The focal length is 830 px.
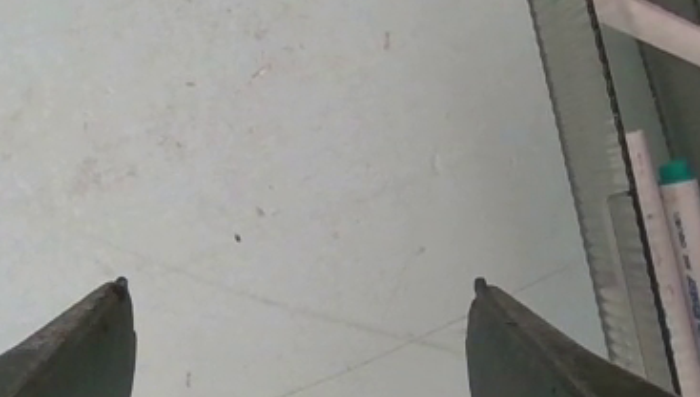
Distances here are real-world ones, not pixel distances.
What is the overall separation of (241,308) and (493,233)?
11.1cm

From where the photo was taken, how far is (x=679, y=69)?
316mm

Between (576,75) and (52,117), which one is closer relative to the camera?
(576,75)

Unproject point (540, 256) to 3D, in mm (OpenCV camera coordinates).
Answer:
(80, 25, 354)

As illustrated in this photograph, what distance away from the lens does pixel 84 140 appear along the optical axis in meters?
0.337

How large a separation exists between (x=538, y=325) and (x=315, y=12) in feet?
0.822

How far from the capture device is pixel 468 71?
0.352 m

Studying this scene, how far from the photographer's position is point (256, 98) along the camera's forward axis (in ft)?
1.127

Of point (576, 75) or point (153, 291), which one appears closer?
point (576, 75)

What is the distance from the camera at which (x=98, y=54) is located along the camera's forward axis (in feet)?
1.108

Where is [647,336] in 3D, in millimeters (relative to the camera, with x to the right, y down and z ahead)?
(89, 42, 251)

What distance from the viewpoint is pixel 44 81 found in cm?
33.6

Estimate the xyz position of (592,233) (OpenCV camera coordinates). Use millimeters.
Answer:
(82, 12, 285)

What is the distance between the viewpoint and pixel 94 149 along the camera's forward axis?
337 millimetres

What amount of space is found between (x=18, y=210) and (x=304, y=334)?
0.425 feet

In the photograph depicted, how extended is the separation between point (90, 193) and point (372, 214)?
11.8 cm

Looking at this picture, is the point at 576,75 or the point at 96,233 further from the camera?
the point at 96,233

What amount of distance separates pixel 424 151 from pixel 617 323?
0.113 m

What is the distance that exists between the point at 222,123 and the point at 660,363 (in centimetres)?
19.1

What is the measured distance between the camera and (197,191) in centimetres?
34.1

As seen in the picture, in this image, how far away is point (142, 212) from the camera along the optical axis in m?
0.339
